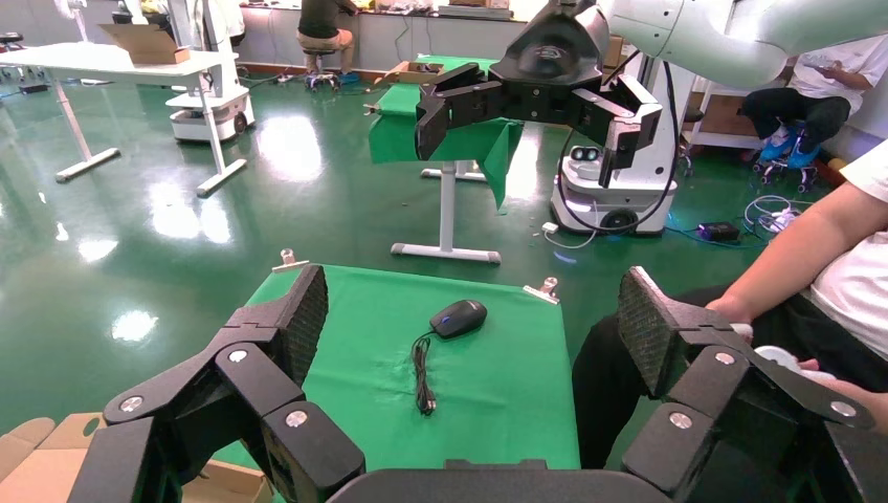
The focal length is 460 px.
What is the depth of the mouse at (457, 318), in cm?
88.8
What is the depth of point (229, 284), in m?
2.205
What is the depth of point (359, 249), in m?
2.538
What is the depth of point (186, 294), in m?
2.114
